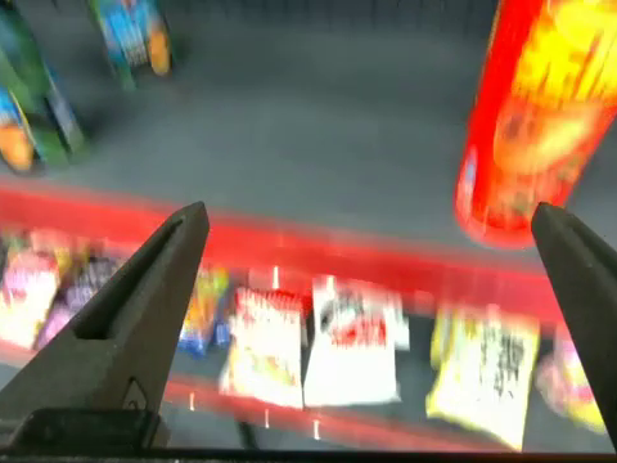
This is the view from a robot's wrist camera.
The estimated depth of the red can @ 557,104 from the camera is 18cm.
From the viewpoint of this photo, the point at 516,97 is 19cm away.
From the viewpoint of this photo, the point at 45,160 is 33cm away.
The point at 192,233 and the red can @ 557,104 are 16cm apart.
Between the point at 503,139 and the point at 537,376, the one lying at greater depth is the point at 537,376.
